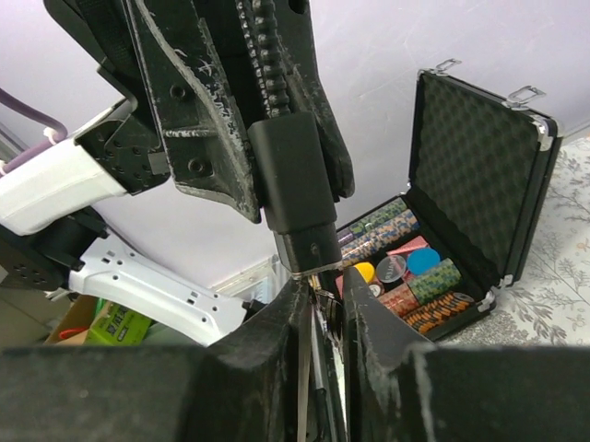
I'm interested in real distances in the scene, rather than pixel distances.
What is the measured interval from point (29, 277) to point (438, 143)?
1.836 ft

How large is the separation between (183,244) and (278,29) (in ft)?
2.35

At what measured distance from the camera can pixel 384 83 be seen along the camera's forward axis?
64.0 cm

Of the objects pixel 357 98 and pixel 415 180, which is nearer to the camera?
pixel 357 98

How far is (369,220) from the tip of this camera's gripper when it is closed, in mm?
557

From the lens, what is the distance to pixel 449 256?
546 mm

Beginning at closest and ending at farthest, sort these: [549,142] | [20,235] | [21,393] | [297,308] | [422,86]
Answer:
1. [21,393]
2. [297,308]
3. [549,142]
4. [20,235]
5. [422,86]

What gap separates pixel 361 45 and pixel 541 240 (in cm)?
38.9

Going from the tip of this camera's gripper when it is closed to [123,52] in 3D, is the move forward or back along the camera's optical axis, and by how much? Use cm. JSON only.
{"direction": "forward", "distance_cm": 9.0}

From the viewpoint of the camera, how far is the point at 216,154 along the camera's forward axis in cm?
14.7

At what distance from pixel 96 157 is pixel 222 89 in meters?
0.23

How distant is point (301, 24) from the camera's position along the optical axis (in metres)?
0.15

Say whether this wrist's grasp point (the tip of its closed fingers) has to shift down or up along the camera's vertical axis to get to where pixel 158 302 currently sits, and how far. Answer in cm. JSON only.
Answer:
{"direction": "down", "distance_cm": 7.3}

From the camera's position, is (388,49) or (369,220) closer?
(388,49)

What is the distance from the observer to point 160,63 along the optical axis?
0.16 m

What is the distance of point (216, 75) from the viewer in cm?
12.7

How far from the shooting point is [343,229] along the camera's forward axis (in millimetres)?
718

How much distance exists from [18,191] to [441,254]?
0.51m

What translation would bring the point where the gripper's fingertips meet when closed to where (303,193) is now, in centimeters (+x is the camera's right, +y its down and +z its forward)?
(-1.0, -2.7, -4.0)

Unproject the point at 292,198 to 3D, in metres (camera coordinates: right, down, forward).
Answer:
(0.000, -0.006, 0.108)

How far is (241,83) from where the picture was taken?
14.1 centimetres

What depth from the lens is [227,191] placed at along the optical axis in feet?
0.47

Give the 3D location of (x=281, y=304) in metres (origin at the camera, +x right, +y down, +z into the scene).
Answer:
(-0.003, 0.022, 0.104)

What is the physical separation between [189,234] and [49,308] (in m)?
2.56

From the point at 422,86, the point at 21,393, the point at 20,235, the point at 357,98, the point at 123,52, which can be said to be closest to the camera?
the point at 21,393

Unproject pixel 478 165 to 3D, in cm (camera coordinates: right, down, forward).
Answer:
(23.8, -7.2, 49.6)
